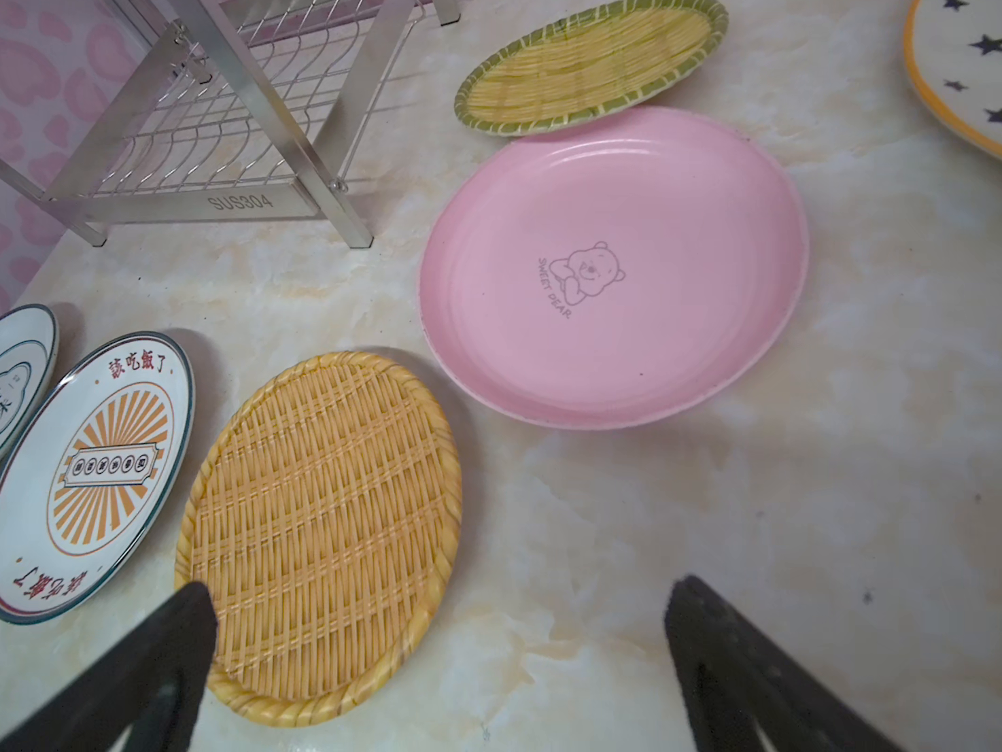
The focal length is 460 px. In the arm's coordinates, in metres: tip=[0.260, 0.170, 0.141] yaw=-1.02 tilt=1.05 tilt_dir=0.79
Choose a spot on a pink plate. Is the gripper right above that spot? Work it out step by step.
Pink plate: pixel (616, 268)
Going straight down, the gripper lands at: (555, 627)
Offset right in the image ≈ 0.057 m
Offset up in the image ≈ 0.169 m
Image right, in the arm's axes = (cos(yaw), sin(yaw)) = (cos(-1.02), sin(-1.02)) = (0.523, -0.852)
Image up, in the arm's axes = (-sin(yaw), cos(yaw)) = (0.852, 0.523)
Move = offset right × image right + offset up × image up = 0.057 × (0.523, -0.852) + 0.169 × (0.852, 0.523) = (0.174, 0.040) m
Target = tip + move = (0.260, 0.170) + (0.174, 0.040) = (0.434, 0.210) m
Distance to move = √(0.174² + 0.040²) = 0.179 m
Lined up (within 0.02 m)? 0.179 ≥ 0.02, so no
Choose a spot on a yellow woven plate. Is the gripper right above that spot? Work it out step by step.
Yellow woven plate: pixel (318, 523)
Going straight down, the gripper lands at: (555, 627)
Offset right in the image ≈ -0.125 m
Offset up in the image ≈ 0.047 m
Image right, in the arm's axes = (cos(yaw), sin(yaw)) = (cos(-1.02), sin(-1.02)) = (0.523, -0.852)
Image up, in the arm's axes = (-sin(yaw), cos(yaw)) = (0.852, 0.523)
Move = offset right × image right + offset up × image up = -0.125 × (0.523, -0.852) + 0.047 × (0.852, 0.523) = (-0.025, 0.131) m
Target = tip + move = (0.260, 0.170) + (-0.025, 0.131) = (0.235, 0.301) m
Distance to move = √((-0.025)² + 0.131²) = 0.133 m
Lined up (within 0.02 m)? 0.133 ≥ 0.02, so no
